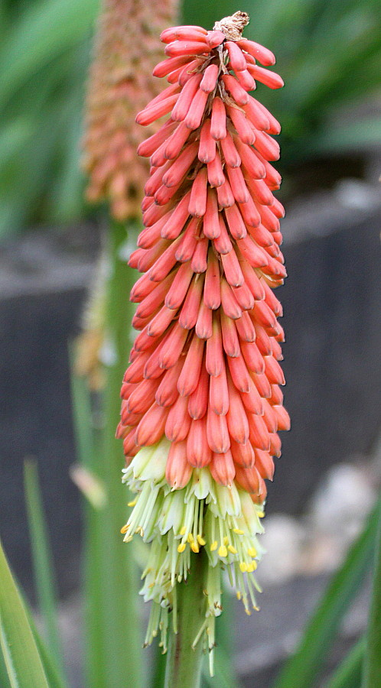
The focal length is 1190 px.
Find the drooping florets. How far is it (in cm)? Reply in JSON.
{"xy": [205, 316], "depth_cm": 34.2}
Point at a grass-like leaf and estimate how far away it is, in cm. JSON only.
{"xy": [42, 562], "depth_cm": 52.3}
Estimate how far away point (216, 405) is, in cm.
34.4
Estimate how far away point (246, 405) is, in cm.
35.0
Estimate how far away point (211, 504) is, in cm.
35.0
